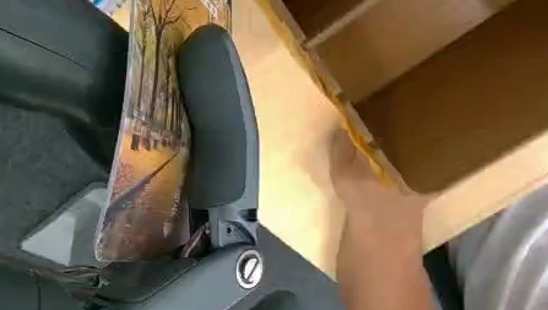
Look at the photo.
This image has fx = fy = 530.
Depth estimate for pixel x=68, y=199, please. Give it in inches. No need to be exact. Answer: 58 inches
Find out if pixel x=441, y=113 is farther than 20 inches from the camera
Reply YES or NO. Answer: NO
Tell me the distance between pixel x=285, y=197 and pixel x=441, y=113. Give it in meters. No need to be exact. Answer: 0.23 meters
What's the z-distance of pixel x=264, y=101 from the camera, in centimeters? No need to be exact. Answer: 37 centimeters
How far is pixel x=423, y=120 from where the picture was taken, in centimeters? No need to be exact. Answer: 25 centimeters
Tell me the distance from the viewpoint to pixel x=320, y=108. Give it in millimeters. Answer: 398 millimeters
